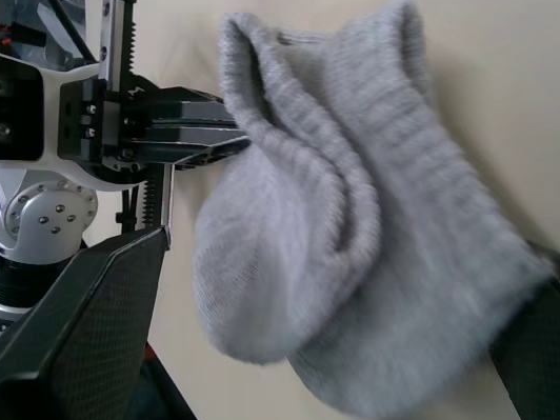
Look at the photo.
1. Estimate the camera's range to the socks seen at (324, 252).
3.1 inches.
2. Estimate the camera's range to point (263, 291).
3.8 inches.
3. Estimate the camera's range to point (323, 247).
3.1 inches.
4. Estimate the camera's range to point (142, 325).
3.3 inches.
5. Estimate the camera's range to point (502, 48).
3.4 inches.
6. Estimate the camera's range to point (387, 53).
3.2 inches.
